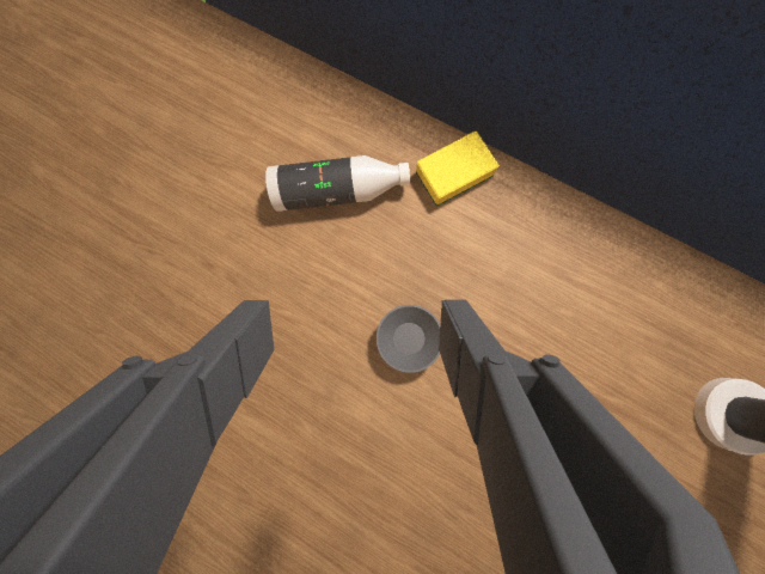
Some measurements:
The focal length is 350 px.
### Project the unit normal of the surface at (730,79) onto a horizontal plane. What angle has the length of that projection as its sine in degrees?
90 deg

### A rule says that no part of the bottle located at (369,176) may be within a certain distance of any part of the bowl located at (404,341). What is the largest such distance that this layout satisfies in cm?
16 cm

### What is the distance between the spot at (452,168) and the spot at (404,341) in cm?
25 cm

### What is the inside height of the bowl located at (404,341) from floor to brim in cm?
3 cm

